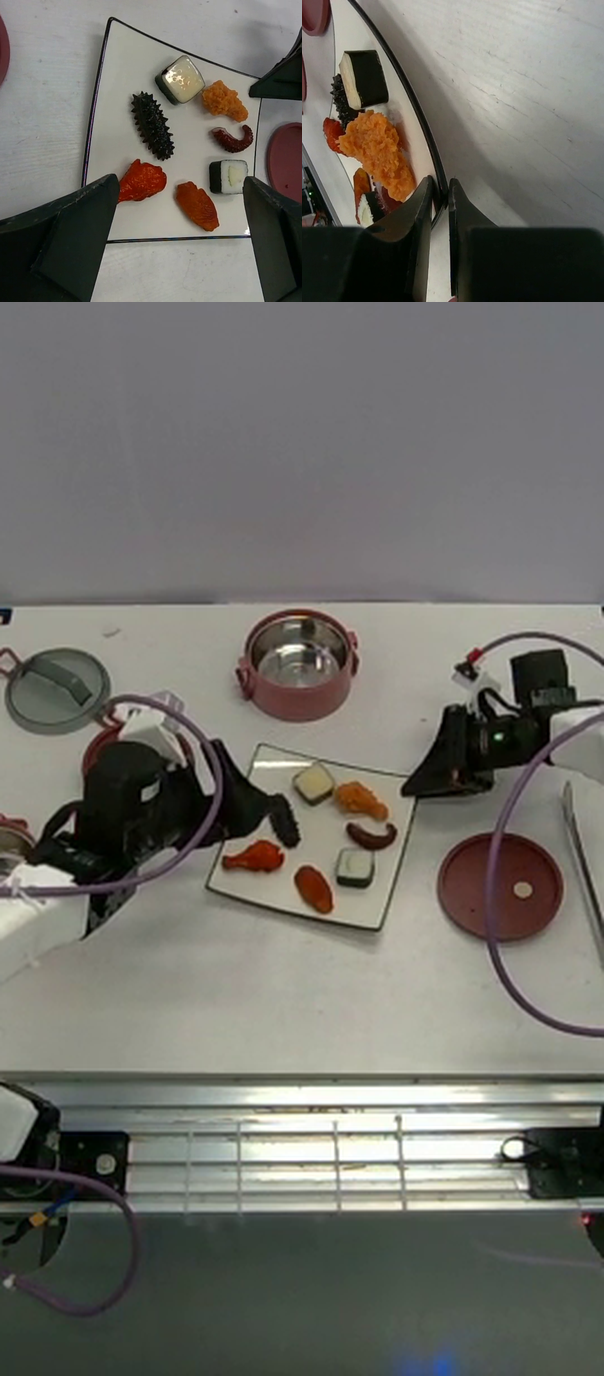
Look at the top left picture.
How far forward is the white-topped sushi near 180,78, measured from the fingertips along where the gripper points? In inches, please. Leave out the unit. 5.9
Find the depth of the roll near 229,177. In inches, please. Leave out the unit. 11.5
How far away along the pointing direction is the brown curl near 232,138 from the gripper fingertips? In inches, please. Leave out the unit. 5.2
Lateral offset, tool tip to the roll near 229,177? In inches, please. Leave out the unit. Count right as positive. 2.1
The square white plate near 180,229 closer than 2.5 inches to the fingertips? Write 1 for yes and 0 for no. 0
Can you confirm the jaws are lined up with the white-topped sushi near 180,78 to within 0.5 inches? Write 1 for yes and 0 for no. 0
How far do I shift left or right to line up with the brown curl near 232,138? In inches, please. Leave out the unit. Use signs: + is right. 2.4
